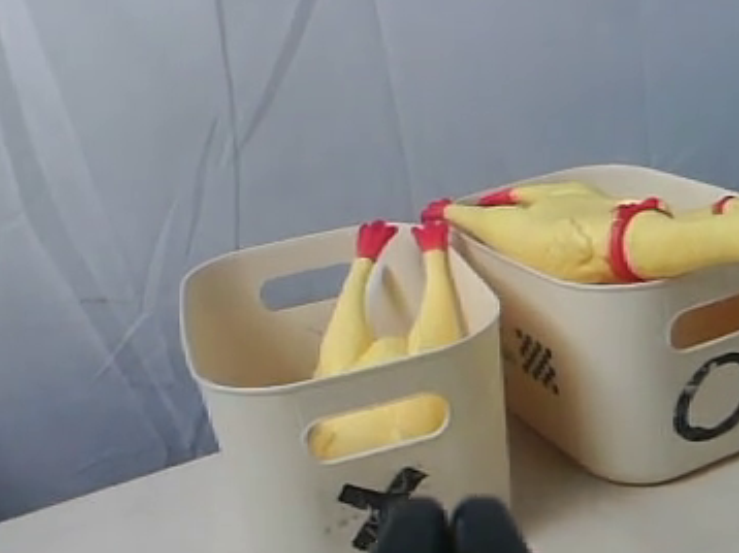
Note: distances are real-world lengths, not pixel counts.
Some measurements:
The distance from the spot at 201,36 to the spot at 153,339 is 0.259 meters.
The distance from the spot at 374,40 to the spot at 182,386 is 0.344 meters.
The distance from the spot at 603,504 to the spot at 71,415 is 0.487 meters.
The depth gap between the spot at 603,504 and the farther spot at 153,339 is 0.267 meters.
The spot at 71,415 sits 0.896 meters from the camera.
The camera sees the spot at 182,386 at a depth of 0.909 meters.
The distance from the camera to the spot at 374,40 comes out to 0.854 meters.
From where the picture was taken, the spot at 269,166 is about 0.861 meters away.
